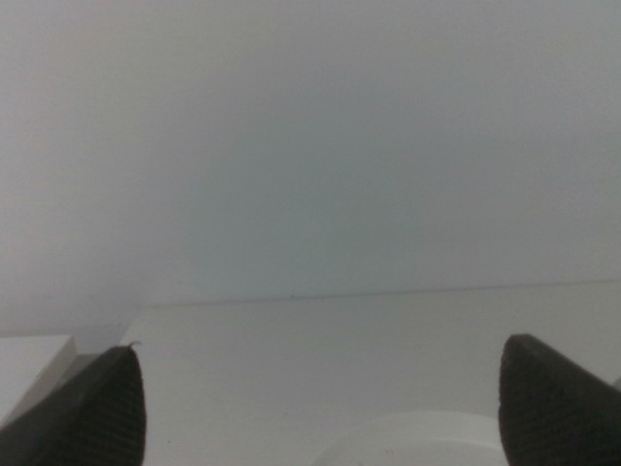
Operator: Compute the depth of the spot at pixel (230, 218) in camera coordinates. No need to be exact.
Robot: About 25 inches.
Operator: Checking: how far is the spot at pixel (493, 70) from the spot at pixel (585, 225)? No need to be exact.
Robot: It's about 8 inches.
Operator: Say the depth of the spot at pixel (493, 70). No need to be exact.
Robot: It's roughly 23 inches from the lens.
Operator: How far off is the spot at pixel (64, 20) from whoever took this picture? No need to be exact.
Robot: The depth is 22 inches.
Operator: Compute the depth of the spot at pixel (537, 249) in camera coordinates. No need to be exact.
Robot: 25 inches, roughly.
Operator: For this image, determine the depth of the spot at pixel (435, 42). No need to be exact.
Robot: It's about 23 inches away.
